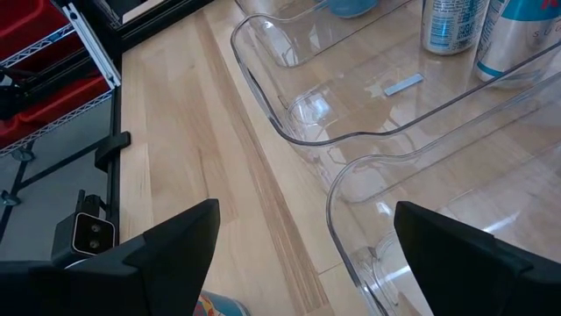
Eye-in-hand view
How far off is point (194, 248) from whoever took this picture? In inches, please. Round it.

about 3 inches

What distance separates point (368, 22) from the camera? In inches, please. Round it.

about 14 inches

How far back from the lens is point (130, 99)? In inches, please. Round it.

about 18 inches

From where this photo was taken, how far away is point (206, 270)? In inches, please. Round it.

about 4 inches

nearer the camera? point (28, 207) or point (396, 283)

point (396, 283)

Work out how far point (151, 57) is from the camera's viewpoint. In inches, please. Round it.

about 20 inches

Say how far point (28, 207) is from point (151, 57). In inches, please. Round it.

about 73 inches

